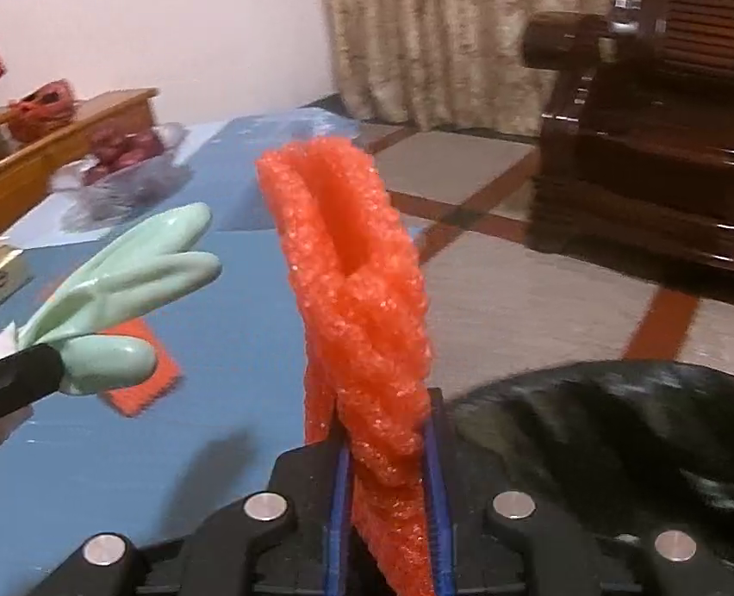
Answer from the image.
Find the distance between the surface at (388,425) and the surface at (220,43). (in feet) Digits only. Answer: 7.8
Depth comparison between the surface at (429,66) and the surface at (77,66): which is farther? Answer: surface at (429,66)
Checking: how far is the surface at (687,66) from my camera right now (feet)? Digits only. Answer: 4.2
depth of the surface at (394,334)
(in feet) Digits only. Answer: 0.4
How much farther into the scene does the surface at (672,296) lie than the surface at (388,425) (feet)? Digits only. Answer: 3.4
